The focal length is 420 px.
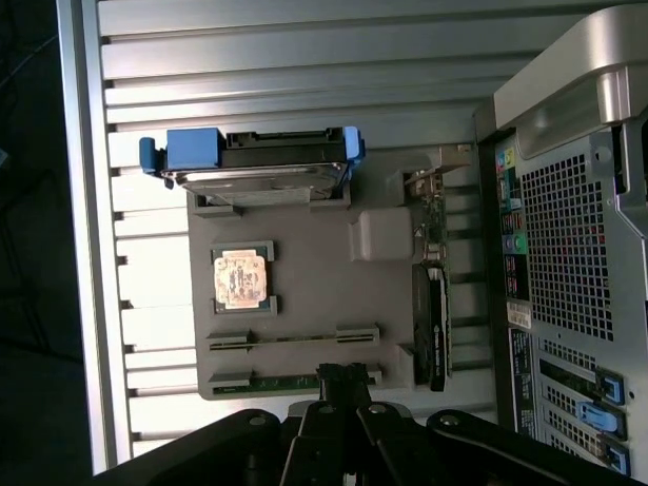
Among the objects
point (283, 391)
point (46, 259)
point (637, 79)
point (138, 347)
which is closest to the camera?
point (637, 79)

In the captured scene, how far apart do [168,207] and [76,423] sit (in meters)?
1.099

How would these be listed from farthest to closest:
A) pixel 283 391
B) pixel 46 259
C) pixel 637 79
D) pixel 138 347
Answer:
1. pixel 46 259
2. pixel 138 347
3. pixel 283 391
4. pixel 637 79

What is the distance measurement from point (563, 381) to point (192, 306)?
0.305 meters

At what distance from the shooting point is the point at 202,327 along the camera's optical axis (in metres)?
0.361

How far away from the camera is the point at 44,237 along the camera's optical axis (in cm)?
114.0

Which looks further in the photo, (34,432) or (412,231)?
(34,432)

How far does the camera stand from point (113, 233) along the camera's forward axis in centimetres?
37.0

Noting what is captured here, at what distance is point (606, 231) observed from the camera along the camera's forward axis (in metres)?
0.233

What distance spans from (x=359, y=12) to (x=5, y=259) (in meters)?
1.228

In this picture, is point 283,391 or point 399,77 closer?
point 283,391

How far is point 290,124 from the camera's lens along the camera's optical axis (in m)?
0.376

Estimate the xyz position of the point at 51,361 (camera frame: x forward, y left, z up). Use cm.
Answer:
(114.0, 76.8, -33.2)

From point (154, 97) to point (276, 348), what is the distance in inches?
9.86

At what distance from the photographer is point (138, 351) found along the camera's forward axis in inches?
14.59

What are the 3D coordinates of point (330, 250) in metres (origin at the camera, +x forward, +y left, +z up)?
(0.364, -0.005, -0.007)

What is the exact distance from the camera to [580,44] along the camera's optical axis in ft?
0.731

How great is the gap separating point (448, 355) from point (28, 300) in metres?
1.247

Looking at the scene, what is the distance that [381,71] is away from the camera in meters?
0.379

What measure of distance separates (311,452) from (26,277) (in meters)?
1.344

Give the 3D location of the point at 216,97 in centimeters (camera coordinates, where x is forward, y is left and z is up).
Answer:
(37.4, 9.7, 13.1)

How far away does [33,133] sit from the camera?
3.801 feet

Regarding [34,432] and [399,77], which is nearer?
[399,77]
